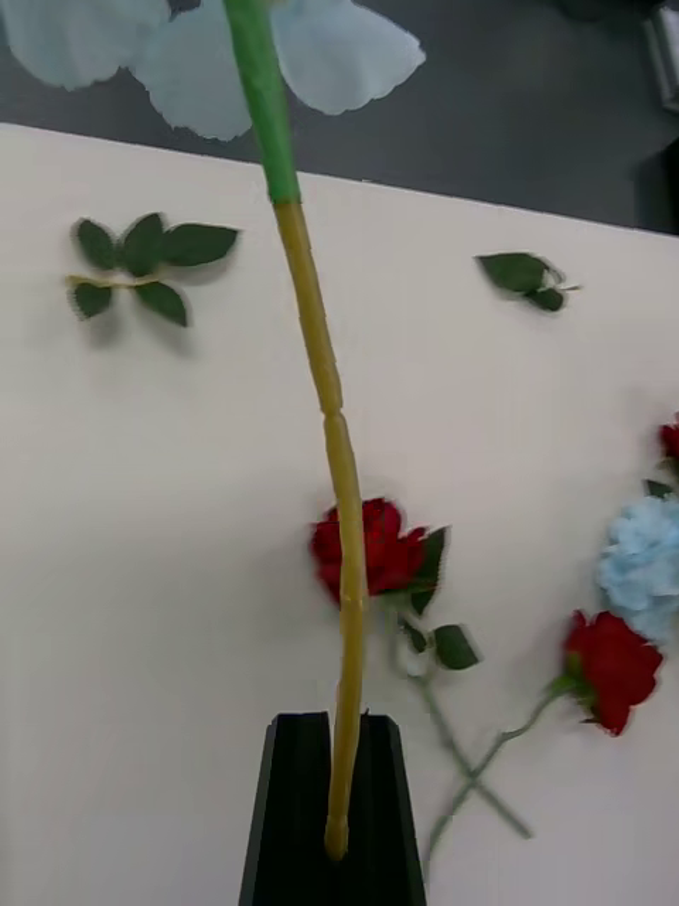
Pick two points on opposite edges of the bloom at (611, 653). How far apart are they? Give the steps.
Real span ≈ 7.1 cm
Edge pixels: (579, 697), (630, 629)
Span in pixels = sqrt((630 - 579)^2 + (697 - 629)^2) = 85 px
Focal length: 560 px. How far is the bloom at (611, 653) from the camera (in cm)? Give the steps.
Depth = focal length * real span / span in pixels = 560 * 7.1 / 85 = 46.8 cm
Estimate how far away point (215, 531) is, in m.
0.399
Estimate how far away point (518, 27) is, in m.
1.964
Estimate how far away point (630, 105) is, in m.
2.134
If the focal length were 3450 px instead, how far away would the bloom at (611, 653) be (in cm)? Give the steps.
Depth = focal length * real span / span in pixels = 3450 * 7.1 / 85 = 288.2 cm
